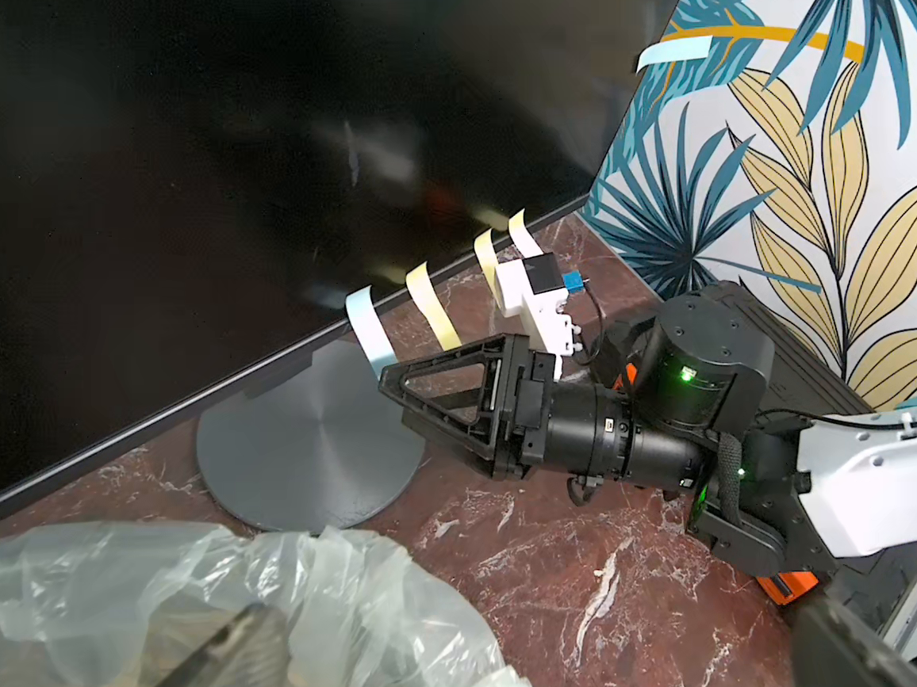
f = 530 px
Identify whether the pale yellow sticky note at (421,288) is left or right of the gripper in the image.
Left

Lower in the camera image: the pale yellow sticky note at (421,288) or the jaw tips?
The jaw tips

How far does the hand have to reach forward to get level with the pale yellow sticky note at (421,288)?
About 32 centimetres

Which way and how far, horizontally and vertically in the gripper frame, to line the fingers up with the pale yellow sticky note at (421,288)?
9 centimetres left, then 8 centimetres down

